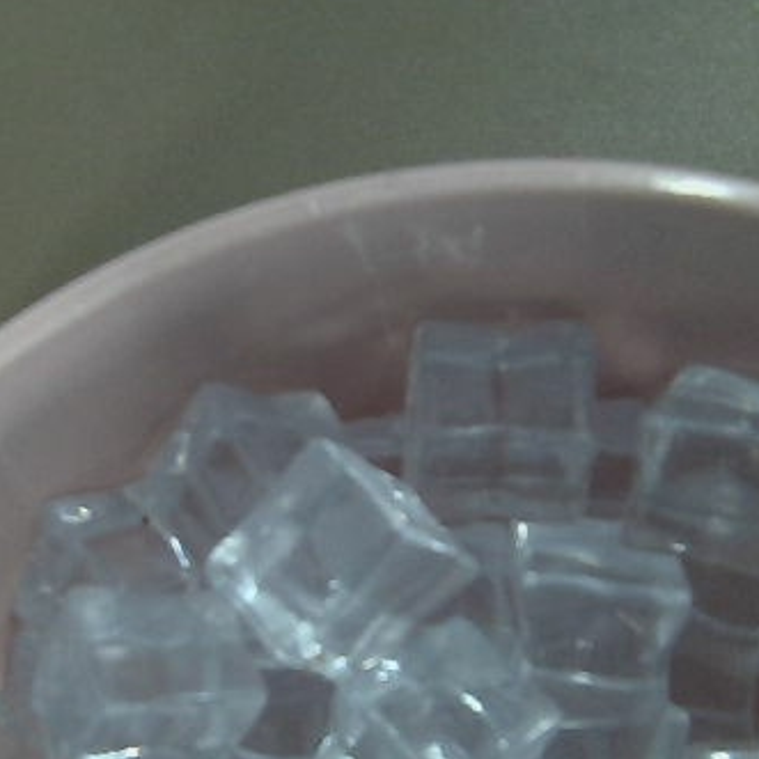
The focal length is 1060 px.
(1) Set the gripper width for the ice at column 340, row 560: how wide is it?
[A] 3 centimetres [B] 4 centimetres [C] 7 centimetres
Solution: A
